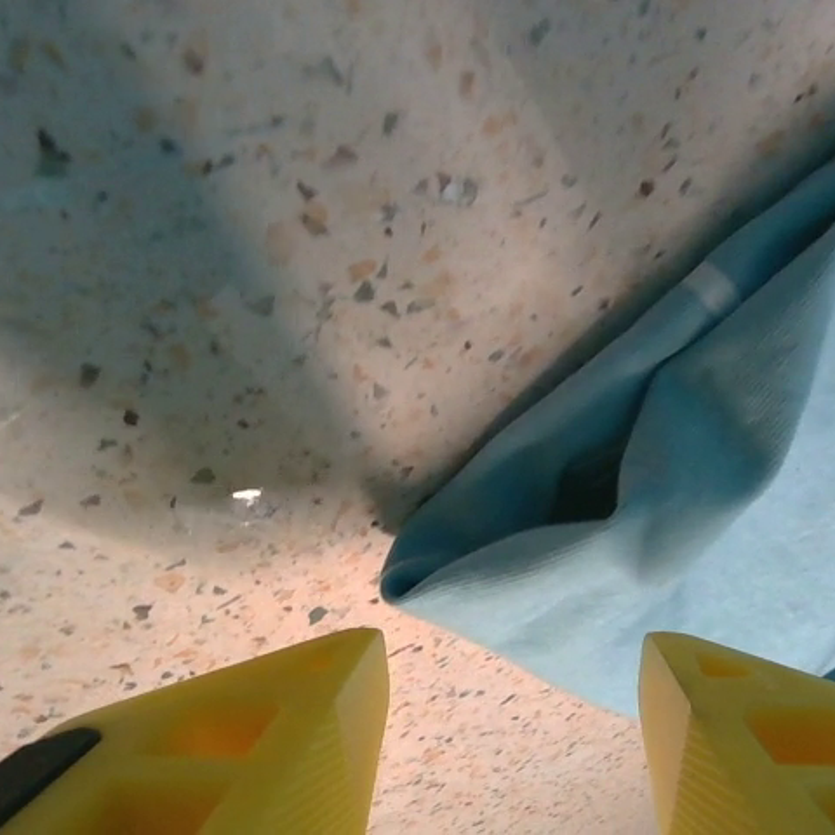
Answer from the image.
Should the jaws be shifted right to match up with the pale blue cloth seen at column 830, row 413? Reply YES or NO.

YES

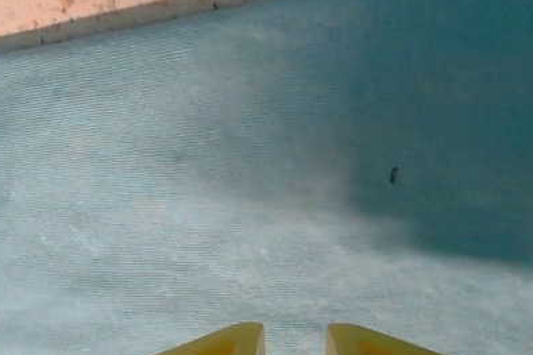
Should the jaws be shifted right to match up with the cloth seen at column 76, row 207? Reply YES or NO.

NO

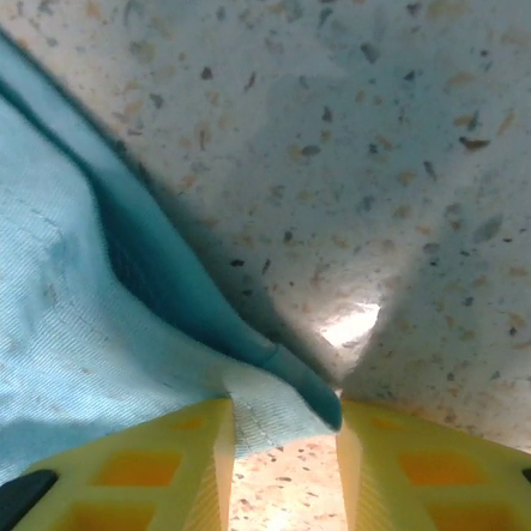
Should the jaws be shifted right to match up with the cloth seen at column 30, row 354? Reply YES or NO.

NO

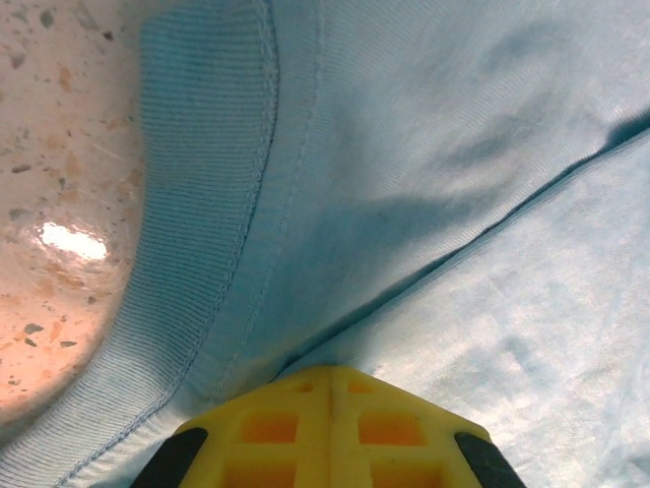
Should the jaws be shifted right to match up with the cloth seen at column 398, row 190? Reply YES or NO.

YES

